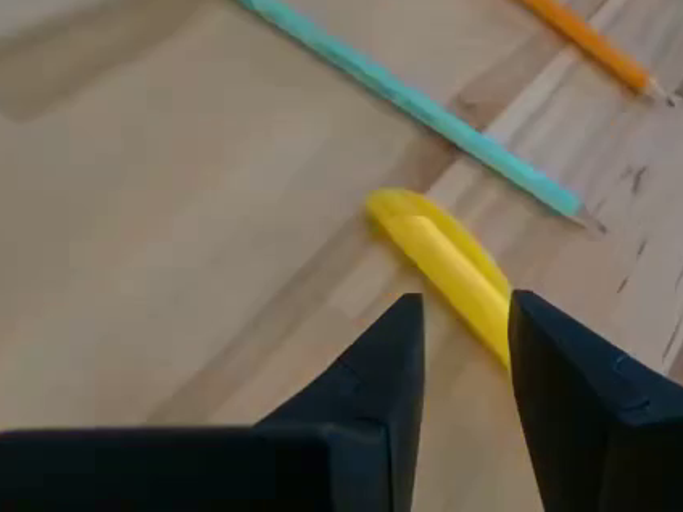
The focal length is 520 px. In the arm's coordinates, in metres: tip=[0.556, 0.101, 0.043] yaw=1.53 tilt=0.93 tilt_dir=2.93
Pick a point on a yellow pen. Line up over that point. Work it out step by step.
Yellow pen: pixel (445, 261)
Going straight down, the gripper lands at: (426, 357)
Offset right in the picture ≈ 0.003 m
Offset up in the picture ≈ 0.023 m
Picture right, in the arm's axes = (cos(yaw), sin(yaw)) = (cos(1.53), sin(1.53)) = (0.041, 0.999)
Picture up, in the arm's axes = (-sin(yaw), cos(yaw)) = (-0.999, 0.041)
Move = offset right × picture right + offset up × picture up = 0.003 × (0.041, 0.999) + 0.023 × (-0.999, 0.041) = (-0.023, 0.004) m
Target = tip + move = (0.556, 0.101) + (-0.023, 0.004) = (0.533, 0.105) m
Distance to move = √((-0.023)² + 0.004²) = 0.023 m
Lined up already (within 0.02 m)? 0.023 ≥ 0.02, so no
